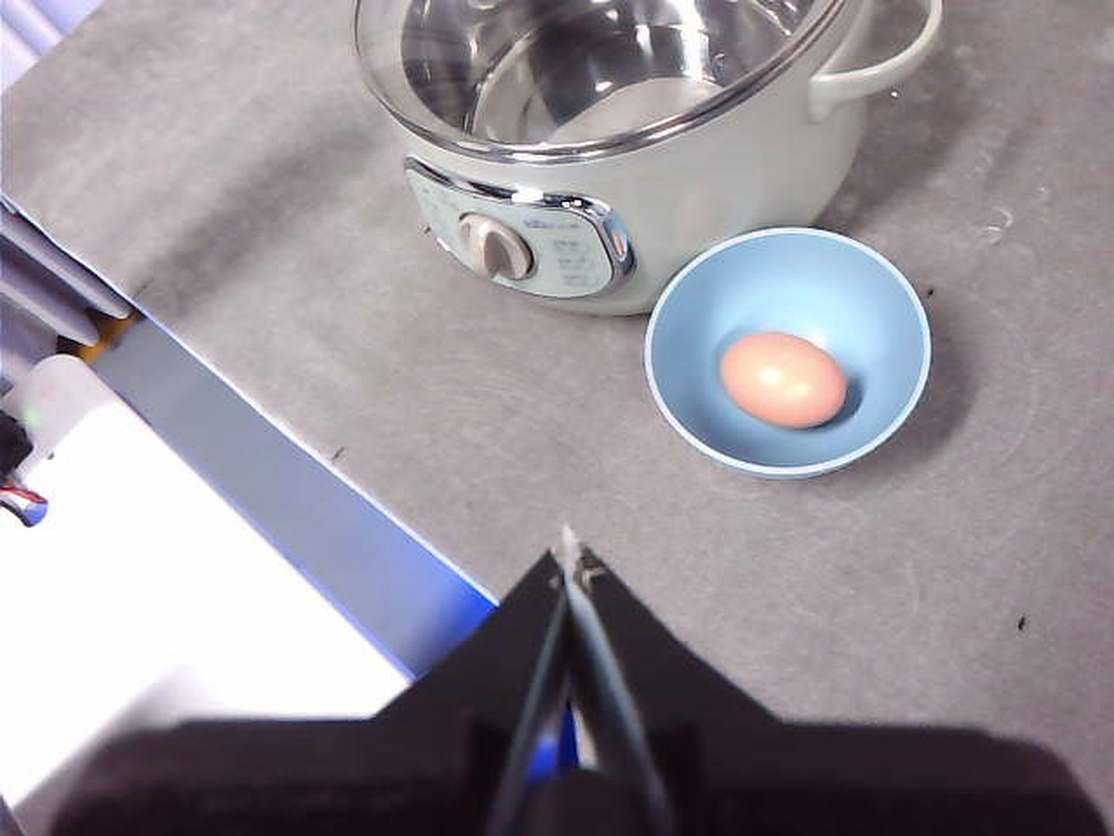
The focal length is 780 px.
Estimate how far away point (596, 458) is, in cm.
40.8
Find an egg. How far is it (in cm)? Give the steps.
Location: (784, 377)
Edges: (720, 364), (845, 395)
Apparent size = sqrt((845 - 720)^2 + (395 - 364)^2) = 129 px
Real size: about 5.8 cm
Depth = focal length * real size / apparent size = 780 * 5.8 / 129 = 35.1 cm
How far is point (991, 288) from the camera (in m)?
0.40
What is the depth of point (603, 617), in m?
0.10
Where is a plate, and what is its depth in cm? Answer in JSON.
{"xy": [871, 321], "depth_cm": 36.7}
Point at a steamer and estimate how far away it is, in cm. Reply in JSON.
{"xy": [697, 175], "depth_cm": 33.0}
